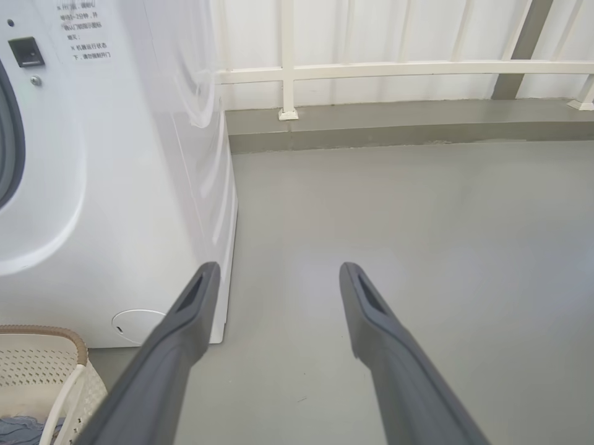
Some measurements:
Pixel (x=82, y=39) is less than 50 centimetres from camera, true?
Yes
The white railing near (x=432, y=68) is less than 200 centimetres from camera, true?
Yes
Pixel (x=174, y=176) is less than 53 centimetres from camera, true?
Yes
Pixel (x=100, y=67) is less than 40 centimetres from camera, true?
Yes
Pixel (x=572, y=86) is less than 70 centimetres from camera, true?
No
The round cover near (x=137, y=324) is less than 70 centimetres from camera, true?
Yes
